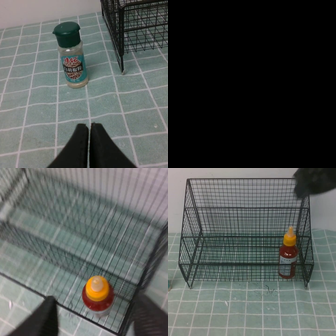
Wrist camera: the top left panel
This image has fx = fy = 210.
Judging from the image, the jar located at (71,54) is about 104 mm long.
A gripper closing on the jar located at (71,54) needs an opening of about 34 mm.
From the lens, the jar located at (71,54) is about 303 mm away.
